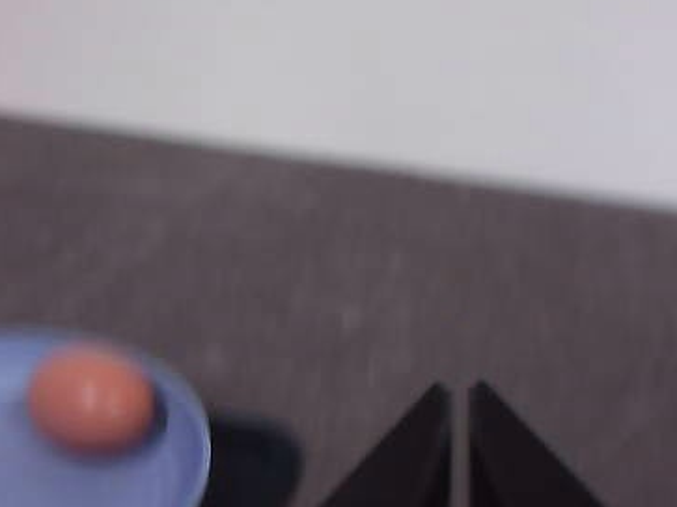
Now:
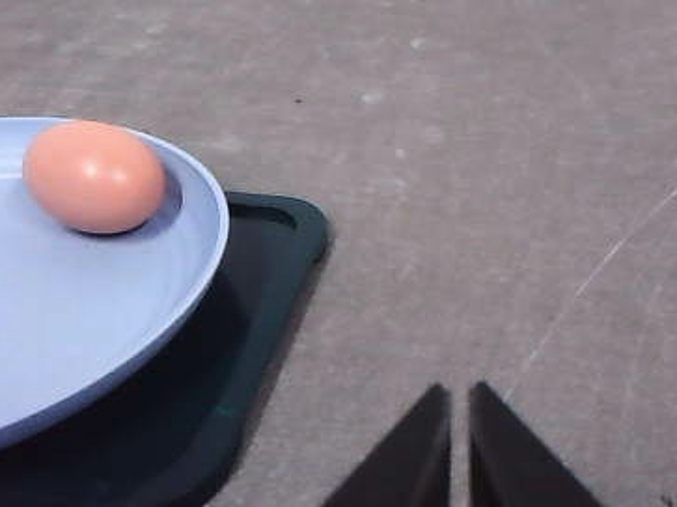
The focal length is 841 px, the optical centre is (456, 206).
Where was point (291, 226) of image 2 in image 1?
[265, 458]
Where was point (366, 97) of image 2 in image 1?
[344, 320]
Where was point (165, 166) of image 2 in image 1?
[157, 393]
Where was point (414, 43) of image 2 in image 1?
[393, 265]
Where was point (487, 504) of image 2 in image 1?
on the gripper
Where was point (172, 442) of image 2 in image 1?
out of view
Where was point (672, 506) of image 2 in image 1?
out of view
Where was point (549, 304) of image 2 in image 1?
out of view
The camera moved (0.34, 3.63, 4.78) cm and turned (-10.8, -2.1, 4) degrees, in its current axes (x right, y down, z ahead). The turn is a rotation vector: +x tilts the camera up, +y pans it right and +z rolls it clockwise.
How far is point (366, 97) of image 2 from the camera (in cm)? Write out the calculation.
Match in image 1: (344, 320)
Lens distortion: small
Without the rotation = (344, 320) rotated by (10.8, 2.1, -4) degrees = (379, 167)
Disparity in y = 167 − 97 = 70 px
Pixels from centre = 167 − 206 = -39 px
Depth = (focal length × move down − pixels from centre × move ahead) ÷ disparity = (841 × 3.63 − (-39) × 4.78) ÷ 70 = (3052.83 − (-186.42)) ÷ 70 = 3239.25 ÷ 70 = 46.3 cm
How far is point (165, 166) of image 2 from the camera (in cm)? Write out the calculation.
Match in image 1: (157, 393)
Lens distortion: small
Without the rotation = (157, 393) rotated by (10.8, 2.1, -4) degrees = (206, 249)
Disparity in y = 249 − 166 = 83 px
Pixels from centre = 249 − 206 = 43 px
Depth = (focal length × move down − pixels from centre × move ahead) ÷ disparity = (841 × 3.63 − 43 × 4.78) ÷ 83 = (3052.83 − 205.54) ÷ 83 = 2847.29 ÷ 83 = 34.3 cm
